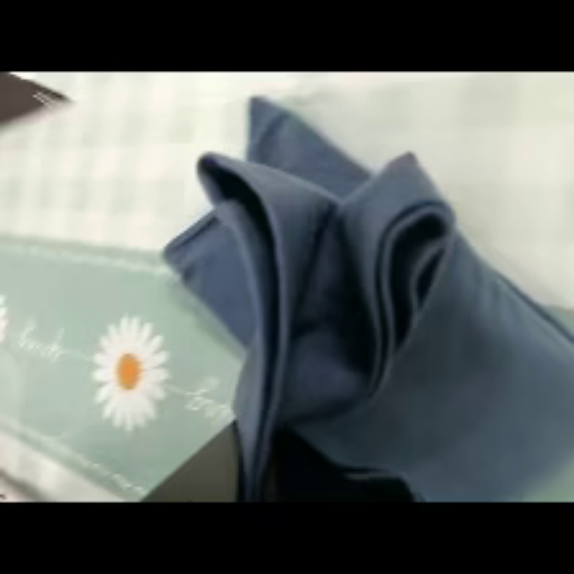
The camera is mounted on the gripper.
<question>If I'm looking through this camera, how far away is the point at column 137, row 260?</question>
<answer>638 mm</answer>
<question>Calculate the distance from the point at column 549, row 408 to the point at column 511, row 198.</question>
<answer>144 mm</answer>
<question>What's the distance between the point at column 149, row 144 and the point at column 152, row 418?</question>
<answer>297 mm</answer>
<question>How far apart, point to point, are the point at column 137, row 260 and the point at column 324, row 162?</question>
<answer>247 mm</answer>
